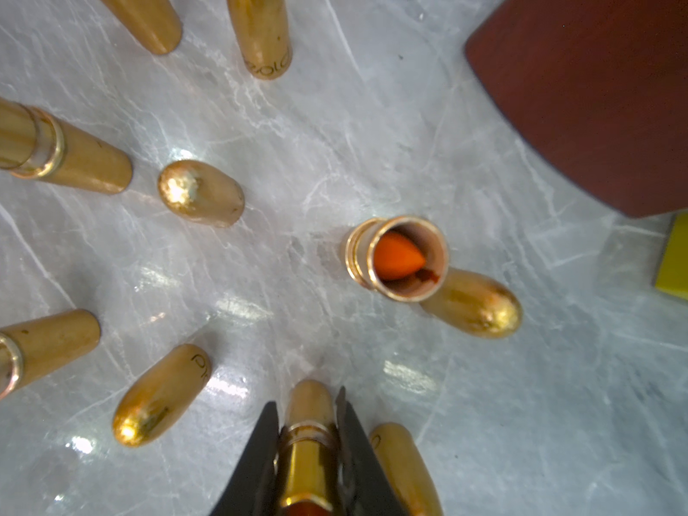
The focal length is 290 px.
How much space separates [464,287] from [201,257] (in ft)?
0.32

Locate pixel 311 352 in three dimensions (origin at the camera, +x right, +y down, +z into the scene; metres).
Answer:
(-0.014, 0.036, 0.117)

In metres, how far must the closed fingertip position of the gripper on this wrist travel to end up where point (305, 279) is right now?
0.05

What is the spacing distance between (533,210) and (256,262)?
0.365 ft

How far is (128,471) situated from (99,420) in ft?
0.08

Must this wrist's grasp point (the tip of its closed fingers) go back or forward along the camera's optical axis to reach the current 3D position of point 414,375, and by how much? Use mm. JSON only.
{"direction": "forward", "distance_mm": 26}

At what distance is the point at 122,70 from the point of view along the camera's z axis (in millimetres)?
104

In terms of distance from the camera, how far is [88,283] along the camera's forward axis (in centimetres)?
10.7

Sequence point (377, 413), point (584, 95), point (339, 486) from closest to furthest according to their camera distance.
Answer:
point (339, 486), point (584, 95), point (377, 413)

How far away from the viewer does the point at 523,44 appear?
0.323 ft

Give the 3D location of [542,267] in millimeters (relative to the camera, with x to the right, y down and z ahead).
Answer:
(77, 3, 125)

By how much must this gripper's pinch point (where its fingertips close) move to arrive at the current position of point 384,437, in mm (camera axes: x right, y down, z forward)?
(26, 15, 19)

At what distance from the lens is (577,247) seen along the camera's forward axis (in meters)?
0.13

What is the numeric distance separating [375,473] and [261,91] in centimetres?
12.2

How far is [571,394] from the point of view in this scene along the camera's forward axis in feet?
0.42

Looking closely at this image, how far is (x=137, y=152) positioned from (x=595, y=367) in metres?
0.20

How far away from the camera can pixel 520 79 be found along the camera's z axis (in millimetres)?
107

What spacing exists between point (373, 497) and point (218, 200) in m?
0.08

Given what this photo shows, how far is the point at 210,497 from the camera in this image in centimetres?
11.6

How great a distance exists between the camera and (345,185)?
11.6 centimetres

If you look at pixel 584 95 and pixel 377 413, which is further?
pixel 377 413

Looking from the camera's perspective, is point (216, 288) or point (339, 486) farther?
point (216, 288)

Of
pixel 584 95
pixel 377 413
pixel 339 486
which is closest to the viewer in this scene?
pixel 339 486

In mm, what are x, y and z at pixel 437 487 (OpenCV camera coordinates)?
(36, 87, 125)

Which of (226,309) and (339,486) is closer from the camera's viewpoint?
(339,486)

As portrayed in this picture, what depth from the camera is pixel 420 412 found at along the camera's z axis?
123mm

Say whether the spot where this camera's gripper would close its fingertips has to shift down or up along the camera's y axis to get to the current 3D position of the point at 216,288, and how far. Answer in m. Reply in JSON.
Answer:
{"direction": "up", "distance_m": 0.037}
